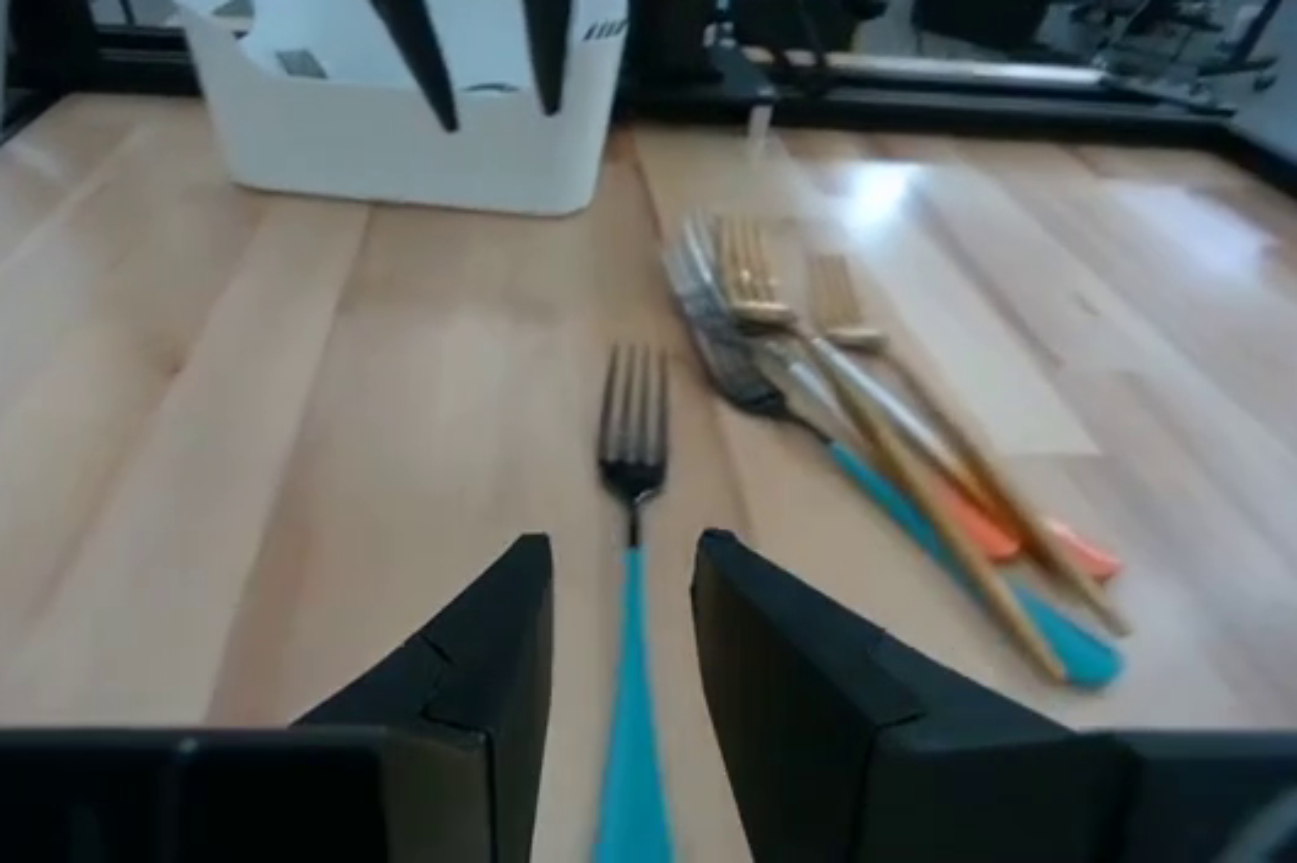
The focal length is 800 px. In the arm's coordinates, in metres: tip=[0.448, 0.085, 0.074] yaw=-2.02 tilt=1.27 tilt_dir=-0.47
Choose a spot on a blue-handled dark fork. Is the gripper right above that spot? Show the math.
Blue-handled dark fork: at (636, 410)
Spot straight below the gripper: (583, 849)
Error right in the image ≈ 0.021 m
Error up in the image ≈ 0.142 m
Image right, in the arm's axes = (cos(yaw), sin(yaw)) = (cos(-2.02), sin(-2.02)) = (-0.434, -0.901)
Image up, in the arm's axes = (-sin(yaw), cos(yaw)) = (0.901, -0.434)
Move = error right · image right + error up · image up = 0.021 · (-0.434, -0.901) + 0.142 · (0.901, -0.434) = (0.119, -0.081) m
Target = tip + move = (0.448, 0.085) + (0.119, -0.081) = (0.567, 0.004) m
Distance to move = √(0.119² + (-0.081)²) = 0.144 m
Lined up (within 0.02 m)? 0.144 ≥ 0.02, so no
